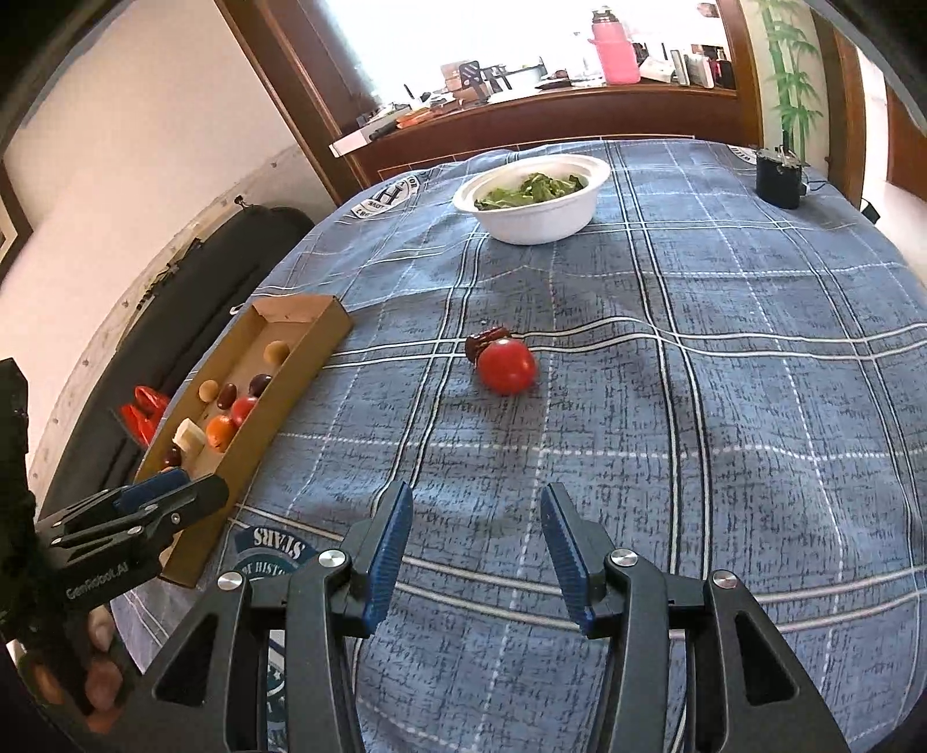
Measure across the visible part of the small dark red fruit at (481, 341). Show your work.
Actual span ≈ 3.0 cm
Endpoints: (465, 355), (502, 326)
Apparent span = sqrt((502 - 465)^2 + (355 - 326)^2) = 47 px
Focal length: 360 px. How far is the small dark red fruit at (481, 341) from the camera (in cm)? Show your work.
Depth = focal length * actual span / apparent span = 360 * 3.0 / 47 = 23.0 cm
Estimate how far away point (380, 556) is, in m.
0.081
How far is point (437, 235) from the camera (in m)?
0.378
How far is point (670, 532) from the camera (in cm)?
13.3
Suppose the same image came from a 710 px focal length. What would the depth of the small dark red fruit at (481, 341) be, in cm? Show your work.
Depth = focal length * actual span / apparent span = 710 * 3.0 / 47 = 45.3 cm
